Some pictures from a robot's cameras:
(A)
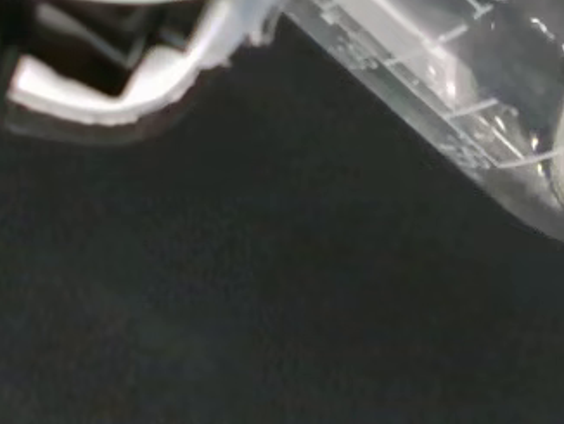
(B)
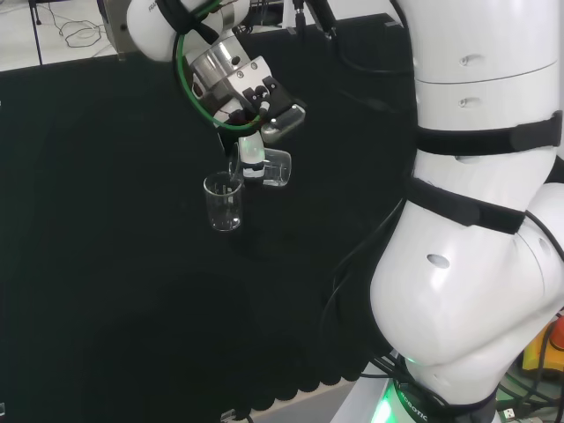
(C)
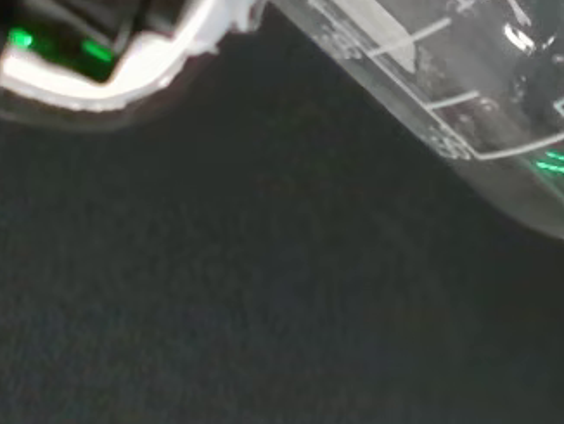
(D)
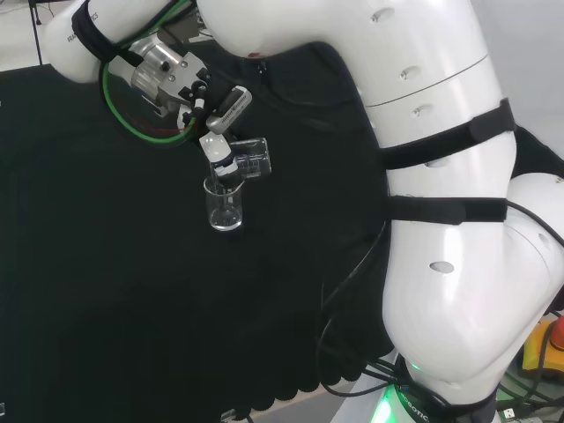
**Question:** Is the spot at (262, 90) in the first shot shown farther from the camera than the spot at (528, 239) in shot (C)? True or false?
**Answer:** false

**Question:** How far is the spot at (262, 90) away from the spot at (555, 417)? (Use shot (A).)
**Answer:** 10cm

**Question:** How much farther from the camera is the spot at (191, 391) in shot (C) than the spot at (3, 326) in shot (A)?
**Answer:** 7cm

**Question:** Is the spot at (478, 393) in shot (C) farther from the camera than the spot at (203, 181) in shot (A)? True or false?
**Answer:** true

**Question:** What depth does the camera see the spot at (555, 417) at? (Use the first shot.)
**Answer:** 25cm

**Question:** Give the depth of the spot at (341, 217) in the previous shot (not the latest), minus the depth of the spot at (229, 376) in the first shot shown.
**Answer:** 7cm

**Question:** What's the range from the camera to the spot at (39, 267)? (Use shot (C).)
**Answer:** 28cm

